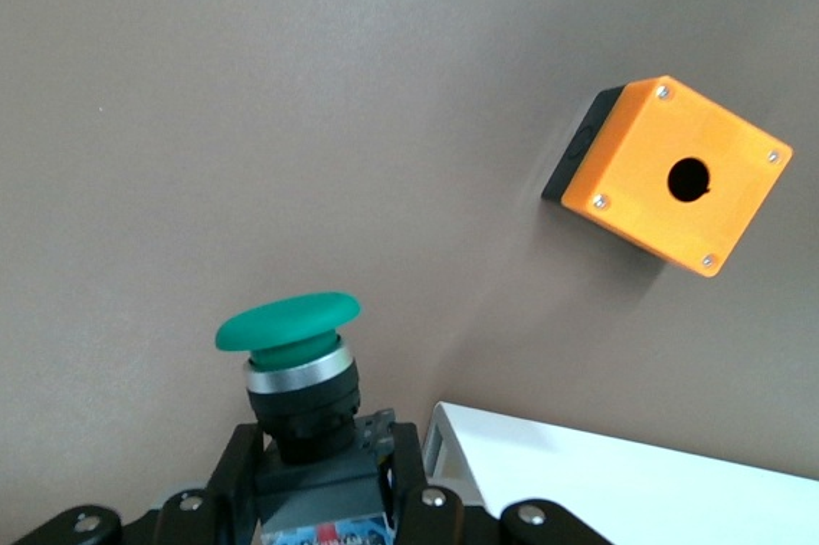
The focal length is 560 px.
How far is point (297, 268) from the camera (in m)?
0.331
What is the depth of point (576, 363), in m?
0.345
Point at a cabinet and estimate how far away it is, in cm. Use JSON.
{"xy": [618, 506], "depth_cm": 26.0}
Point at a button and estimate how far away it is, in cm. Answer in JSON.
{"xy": [288, 334], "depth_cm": 13.6}
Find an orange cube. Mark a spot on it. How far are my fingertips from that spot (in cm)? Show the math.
Where the fingertips would meet: pixel (324, 452), depth ≈ 16.4 cm
Orange cube: pixel (675, 174), depth ≈ 26.8 cm
Forward = object depth - fingertip depth = 26.8 - 16.4 = 10.4 cm
Right of the fingertips ≈ 16.3 cm
Down from the fingertips ≈ -9.6 cm
Straight-line distance = sqrt(forward^2 + right^2 + down^2) = sqrt(10.4^2 + 16.3^2 + (-9.6)^2) = 21.6 cm
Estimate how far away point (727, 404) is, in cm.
35.4
